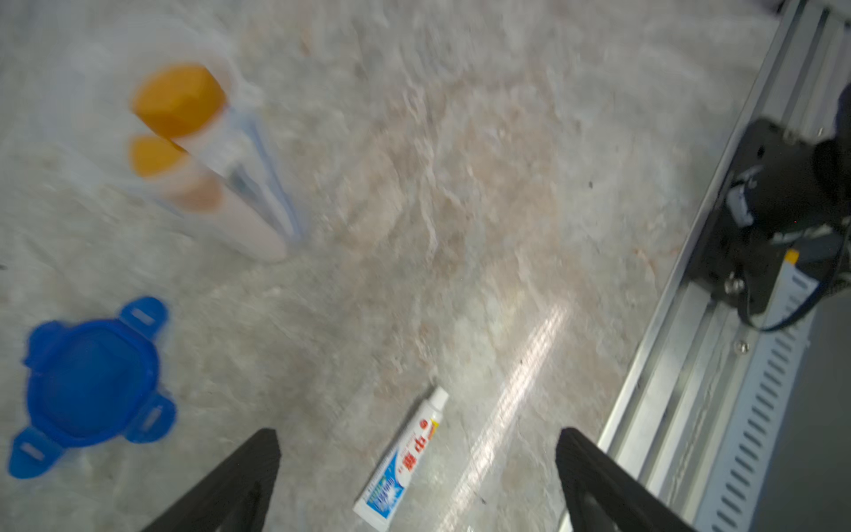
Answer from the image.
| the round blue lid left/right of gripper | left |
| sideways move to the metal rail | right by 9.3 in |
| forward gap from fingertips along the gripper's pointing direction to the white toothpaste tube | 2.9 in |
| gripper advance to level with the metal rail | 5.2 in |
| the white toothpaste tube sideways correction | left by 0.4 in |
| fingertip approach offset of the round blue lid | 4.0 in |
